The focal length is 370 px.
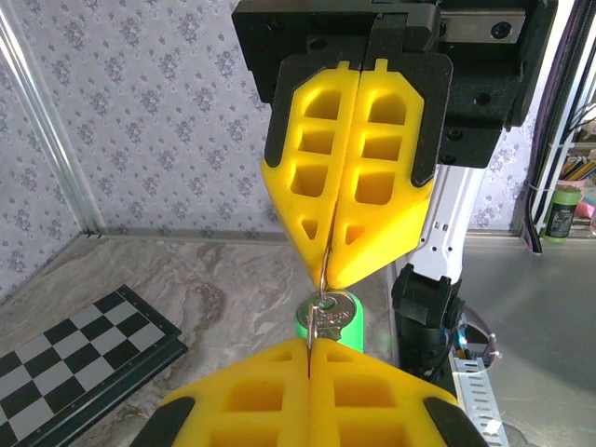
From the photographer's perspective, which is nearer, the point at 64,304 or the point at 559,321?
the point at 559,321

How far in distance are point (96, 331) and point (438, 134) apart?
61.4cm

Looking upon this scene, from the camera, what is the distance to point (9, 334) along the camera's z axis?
0.622 metres

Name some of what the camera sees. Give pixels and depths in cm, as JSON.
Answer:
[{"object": "key", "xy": [334, 316], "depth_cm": 10.8}]

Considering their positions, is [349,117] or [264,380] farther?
[349,117]

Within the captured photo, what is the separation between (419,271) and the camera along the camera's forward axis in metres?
0.463

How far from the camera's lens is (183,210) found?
0.889 m

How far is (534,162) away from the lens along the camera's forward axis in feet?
2.255

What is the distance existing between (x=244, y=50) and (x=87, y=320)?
592 mm

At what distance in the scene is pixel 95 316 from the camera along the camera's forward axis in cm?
58.9

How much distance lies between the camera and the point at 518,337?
555mm

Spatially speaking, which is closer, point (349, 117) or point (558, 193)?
point (349, 117)

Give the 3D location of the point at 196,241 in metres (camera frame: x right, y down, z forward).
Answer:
(-0.238, 0.039, 0.823)

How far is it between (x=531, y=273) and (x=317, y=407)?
0.742 metres

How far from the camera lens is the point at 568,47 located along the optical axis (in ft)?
1.859

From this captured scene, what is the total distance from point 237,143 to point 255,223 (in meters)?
0.199

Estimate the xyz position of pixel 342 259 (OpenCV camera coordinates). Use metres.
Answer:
(0.011, 0.010, 0.102)

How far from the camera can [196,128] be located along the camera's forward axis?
2.521 feet
